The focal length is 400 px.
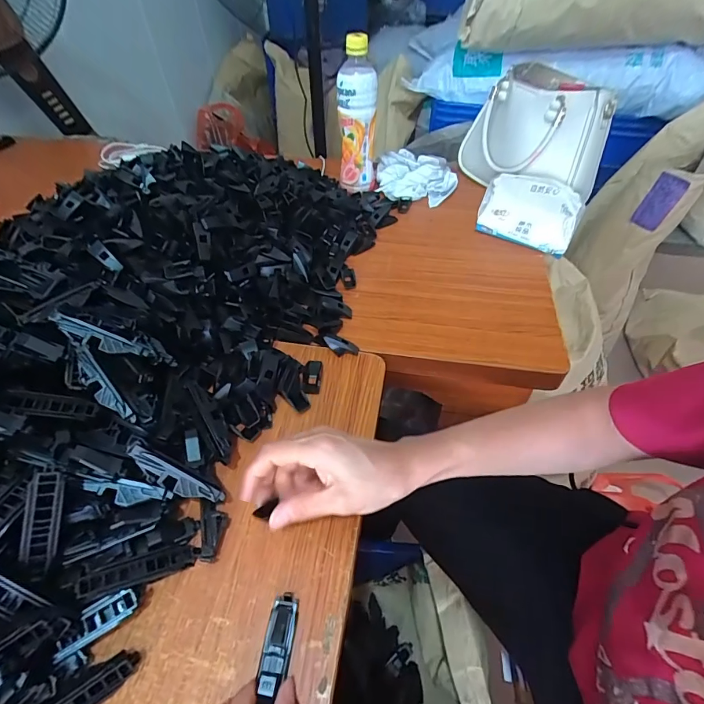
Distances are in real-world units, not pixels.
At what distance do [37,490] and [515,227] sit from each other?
0.615 meters

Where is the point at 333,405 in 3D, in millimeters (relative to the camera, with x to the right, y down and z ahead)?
(-19, 55, 411)

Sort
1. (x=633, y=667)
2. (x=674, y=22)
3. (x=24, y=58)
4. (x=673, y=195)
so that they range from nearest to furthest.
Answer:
(x=633, y=667)
(x=673, y=195)
(x=674, y=22)
(x=24, y=58)

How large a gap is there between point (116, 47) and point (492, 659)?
1.970 metres

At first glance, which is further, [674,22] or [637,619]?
[674,22]

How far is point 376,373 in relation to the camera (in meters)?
0.435

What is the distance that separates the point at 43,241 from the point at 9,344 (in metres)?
0.193

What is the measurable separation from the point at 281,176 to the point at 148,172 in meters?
0.179

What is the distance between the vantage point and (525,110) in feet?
1.916

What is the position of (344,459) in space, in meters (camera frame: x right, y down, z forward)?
(-0.005, 0.077, 0.288)

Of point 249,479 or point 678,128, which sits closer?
point 249,479

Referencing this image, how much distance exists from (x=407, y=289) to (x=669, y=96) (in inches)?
31.88

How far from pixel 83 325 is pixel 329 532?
0.279m

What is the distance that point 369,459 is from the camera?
0.295m

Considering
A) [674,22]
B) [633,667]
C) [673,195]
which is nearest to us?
[633,667]

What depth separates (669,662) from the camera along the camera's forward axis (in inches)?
9.03

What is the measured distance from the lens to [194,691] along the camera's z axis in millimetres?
264

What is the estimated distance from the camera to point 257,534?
32.9cm

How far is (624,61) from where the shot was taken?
840 mm

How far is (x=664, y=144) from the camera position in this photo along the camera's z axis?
0.794 metres

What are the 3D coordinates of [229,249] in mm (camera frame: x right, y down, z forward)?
(-141, -119, 464)

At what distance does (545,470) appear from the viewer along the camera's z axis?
350 mm

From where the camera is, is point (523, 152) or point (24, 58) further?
point (24, 58)
